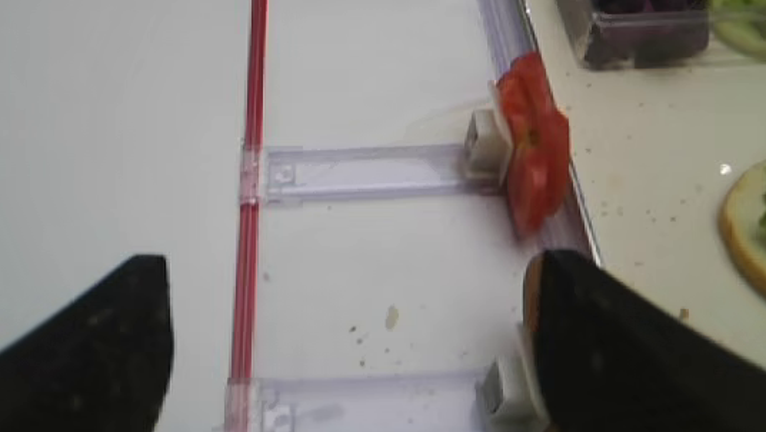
Along the line the hand is pointing, how far ahead of the fingertips does the tray near (665, 139) lie in centimetres? Roughly is fine. Answer in JSON.
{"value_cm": 30}
Along the line the hand is pointing, how far ahead of the fingertips does the red strip lie in centimetres? Roughly is fine. Answer in JSON.
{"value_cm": 24}
For alignment with the tray near (665, 139), what lateral step should the arm take in centimetres? Roughly is fine. Answer in JSON. Use signs: + is right.
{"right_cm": 20}
The gripper must shift which way to line up with the red strip, left or right? Answer in JSON.
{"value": "left"}
